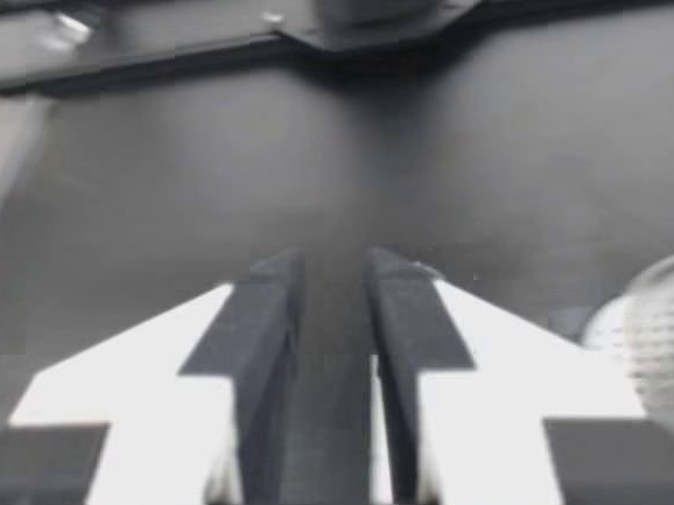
camera depth of point x=190, y=225 (inches) ... 21.3
distance between point x=190, y=225 and point x=169, y=272 (inches) ... 1.8
point x=631, y=104 distance from viewpoint (inches) ... 21.7
point x=643, y=332/point x=534, y=177 closer to camera ... point x=643, y=332
point x=169, y=272-point x=304, y=404 closer to camera ... point x=304, y=404
estimated depth of point x=19, y=48 (inches) ... 31.0
